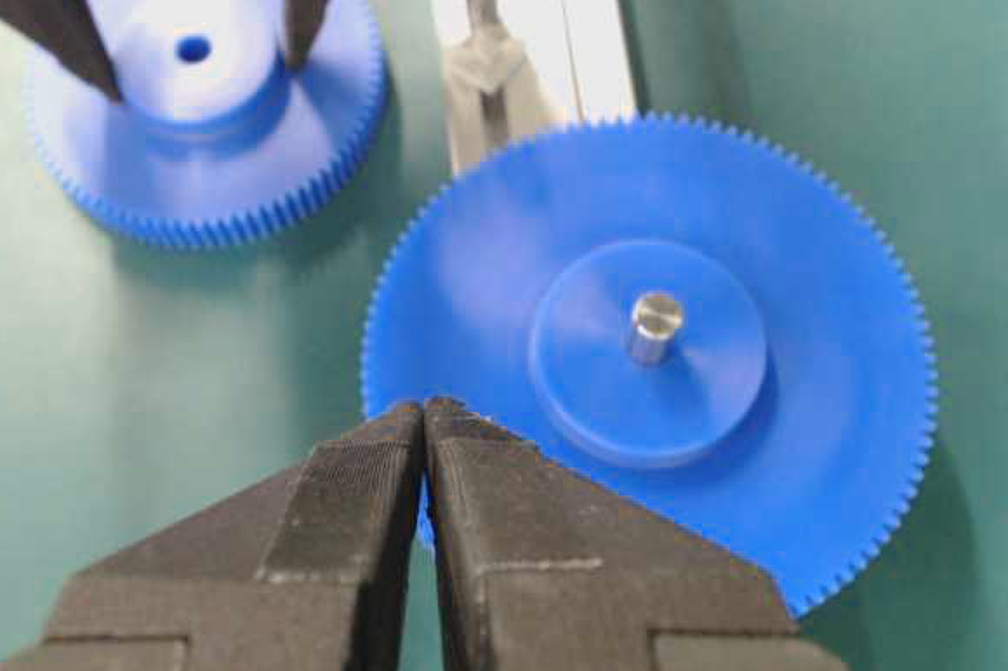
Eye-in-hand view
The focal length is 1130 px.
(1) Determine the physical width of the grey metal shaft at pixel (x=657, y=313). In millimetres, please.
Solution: 11 millimetres.
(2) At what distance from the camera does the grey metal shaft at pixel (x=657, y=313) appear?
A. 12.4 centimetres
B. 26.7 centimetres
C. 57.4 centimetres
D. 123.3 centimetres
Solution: B
